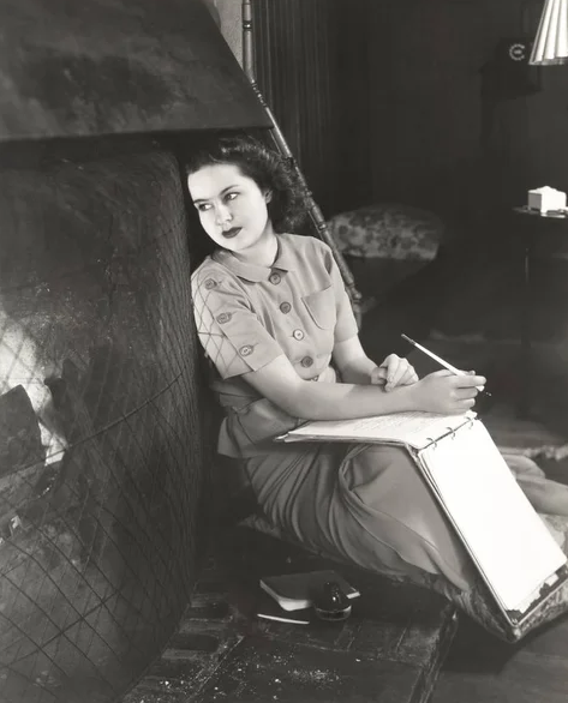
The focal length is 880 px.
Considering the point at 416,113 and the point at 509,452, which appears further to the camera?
the point at 416,113

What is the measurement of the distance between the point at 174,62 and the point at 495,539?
3.58ft

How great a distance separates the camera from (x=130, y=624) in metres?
1.58

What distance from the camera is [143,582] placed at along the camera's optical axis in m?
1.61

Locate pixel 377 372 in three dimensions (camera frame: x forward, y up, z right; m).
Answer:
(1.80, -0.04, 0.19)

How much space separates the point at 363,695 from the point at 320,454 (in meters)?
0.52

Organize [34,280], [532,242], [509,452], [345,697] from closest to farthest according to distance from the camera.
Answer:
[34,280] < [345,697] < [509,452] < [532,242]

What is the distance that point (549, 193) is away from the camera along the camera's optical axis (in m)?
3.36

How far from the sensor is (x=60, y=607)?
1417 mm

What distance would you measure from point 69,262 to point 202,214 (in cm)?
48

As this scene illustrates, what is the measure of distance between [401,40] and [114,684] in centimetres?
289

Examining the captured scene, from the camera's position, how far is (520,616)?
1768 mm

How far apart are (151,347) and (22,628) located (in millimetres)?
523

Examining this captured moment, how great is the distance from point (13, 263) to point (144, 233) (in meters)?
0.32

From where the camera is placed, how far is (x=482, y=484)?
175 cm

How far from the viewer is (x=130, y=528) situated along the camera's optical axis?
1.55 meters

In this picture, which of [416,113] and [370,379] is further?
[416,113]

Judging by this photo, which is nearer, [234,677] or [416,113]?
[234,677]

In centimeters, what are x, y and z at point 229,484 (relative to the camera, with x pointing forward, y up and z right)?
(208, -31, -13)

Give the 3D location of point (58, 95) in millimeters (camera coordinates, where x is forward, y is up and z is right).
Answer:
(1293, 377, -332)

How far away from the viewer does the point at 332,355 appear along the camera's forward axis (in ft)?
6.71

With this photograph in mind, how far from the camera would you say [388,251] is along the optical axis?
3.27 m

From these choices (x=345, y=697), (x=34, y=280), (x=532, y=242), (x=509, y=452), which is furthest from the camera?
(x=532, y=242)
